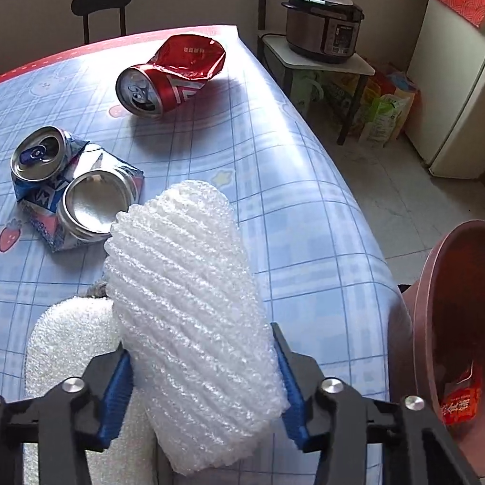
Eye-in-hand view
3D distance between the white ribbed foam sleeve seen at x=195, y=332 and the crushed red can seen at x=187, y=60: 9.8 inches.
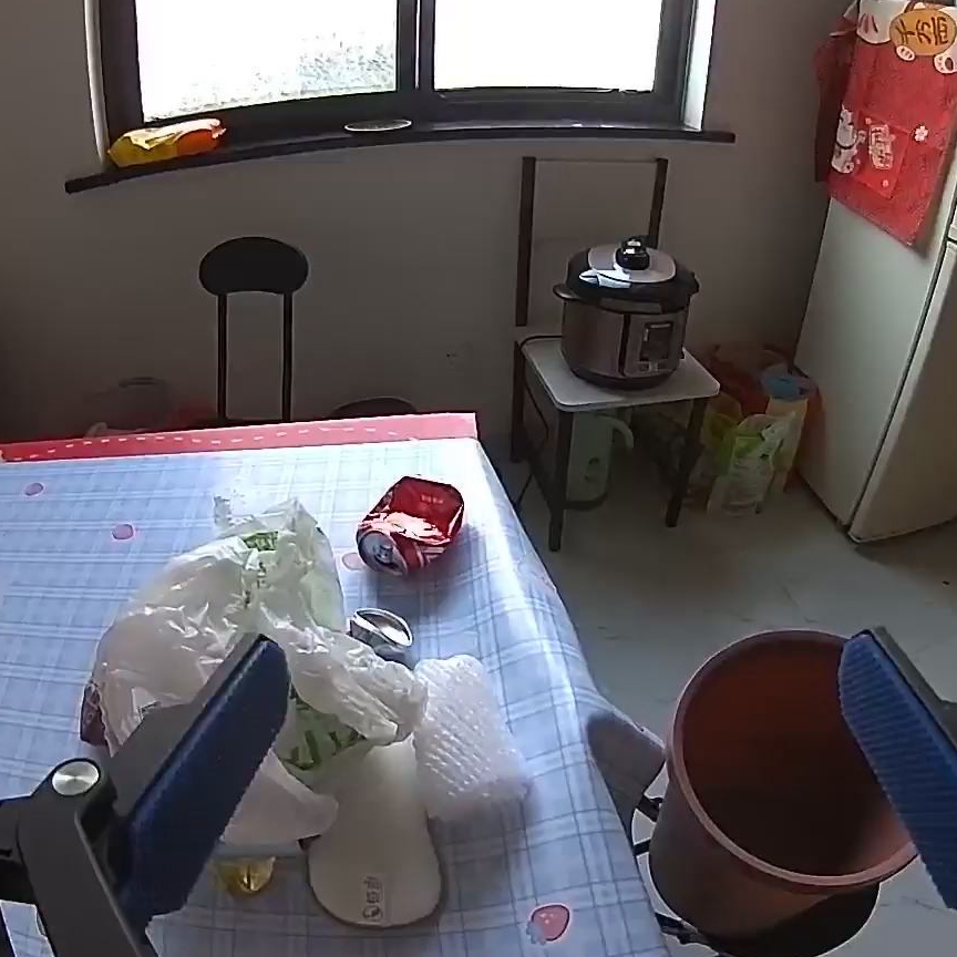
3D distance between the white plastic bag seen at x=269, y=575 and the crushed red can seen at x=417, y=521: 10.6 inches.
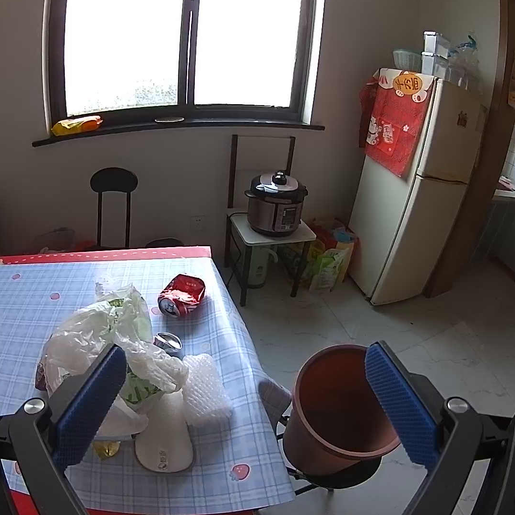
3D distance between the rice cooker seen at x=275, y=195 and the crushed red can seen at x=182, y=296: 33.4 inches.
